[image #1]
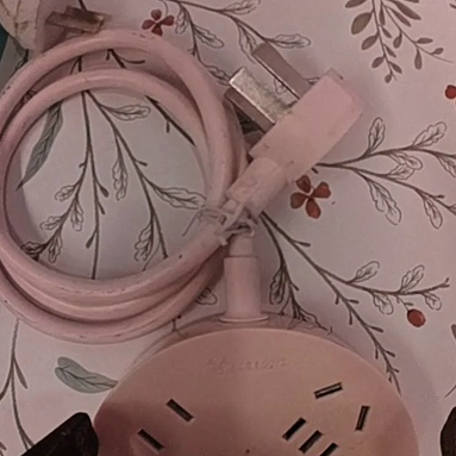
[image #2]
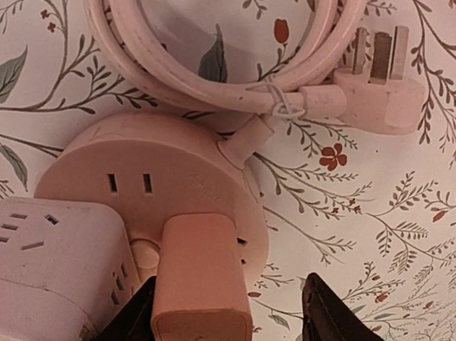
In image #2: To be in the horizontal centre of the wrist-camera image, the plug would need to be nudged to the left.
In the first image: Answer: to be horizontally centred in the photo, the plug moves left.
